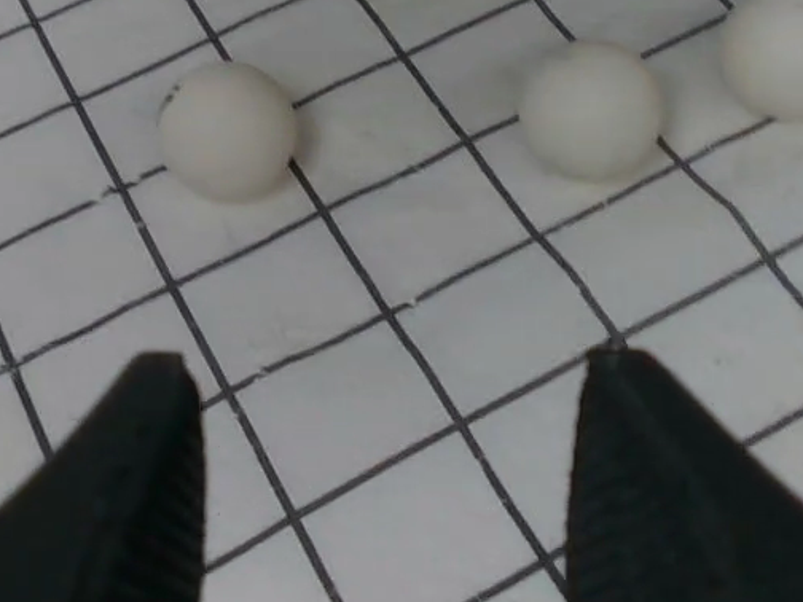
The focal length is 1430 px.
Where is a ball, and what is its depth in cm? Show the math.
Position in the image: (591, 110)
Edge pixels: (524, 88), (658, 133)
Size in the image = sqrt((658 - 524)^2 + (133 - 88)^2) = 141 px
Actual size: about 3.9 cm
Depth = focal length * actual size / size in the image = 1430 * 3.9 / 141 = 39.6 cm
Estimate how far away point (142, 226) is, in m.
0.416
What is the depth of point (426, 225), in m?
0.406
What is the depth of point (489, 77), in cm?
43.7
